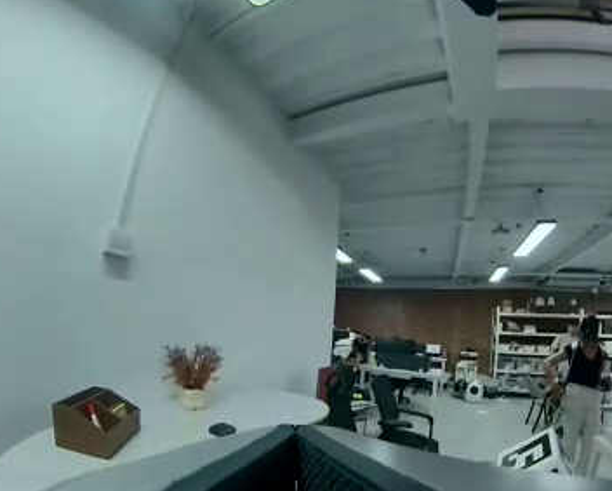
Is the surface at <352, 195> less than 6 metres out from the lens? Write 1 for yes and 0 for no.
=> 1
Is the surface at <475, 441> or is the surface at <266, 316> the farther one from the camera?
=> I think the surface at <475, 441>.
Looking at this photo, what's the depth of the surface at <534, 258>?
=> 4.21 metres, roughly.
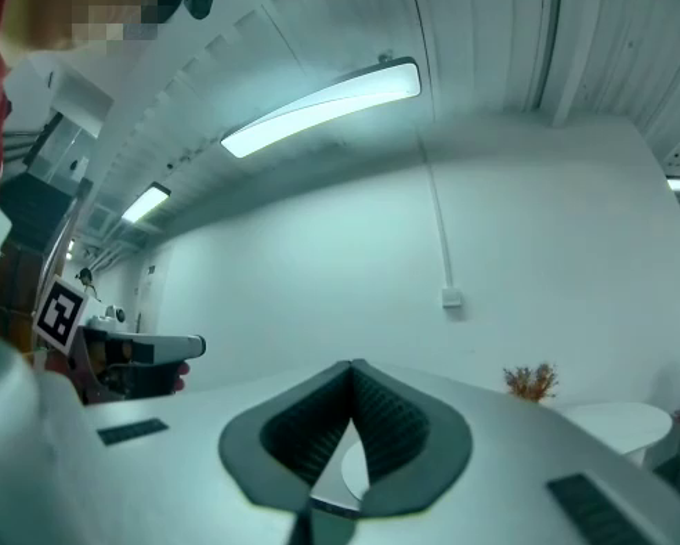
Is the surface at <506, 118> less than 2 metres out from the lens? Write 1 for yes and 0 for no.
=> 1
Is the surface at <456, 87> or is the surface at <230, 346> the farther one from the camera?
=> I think the surface at <230, 346>.
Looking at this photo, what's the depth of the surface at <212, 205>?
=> 2.15 metres, roughly.
